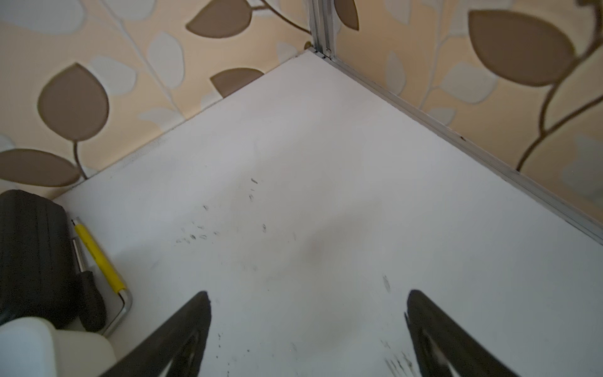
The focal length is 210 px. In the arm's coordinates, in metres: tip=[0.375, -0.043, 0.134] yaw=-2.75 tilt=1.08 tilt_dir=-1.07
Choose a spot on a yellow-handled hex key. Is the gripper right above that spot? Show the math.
Yellow-handled hex key: pixel (118, 287)
Spot straight below the gripper: (333, 323)
Error right in the picture ≈ -0.241 m
Error up in the picture ≈ 0.031 m
Picture right, in the arm's axes = (cos(yaw), sin(yaw)) = (cos(-2.75), sin(-2.75)) = (-0.924, -0.382)
Picture up, in the arm's axes = (-sin(yaw), cos(yaw)) = (0.382, -0.924)
Move = error right × picture right + error up × picture up = -0.241 × (-0.924, -0.382) + 0.031 × (0.382, -0.924) = (0.235, 0.063) m
Goal = tip + move = (0.375, -0.043) + (0.235, 0.063) = (0.610, 0.020) m
Length of the move = √(0.235² + 0.063²) = 0.243 m
Lined up (within 0.02 m)? 0.243 ≥ 0.02, so no
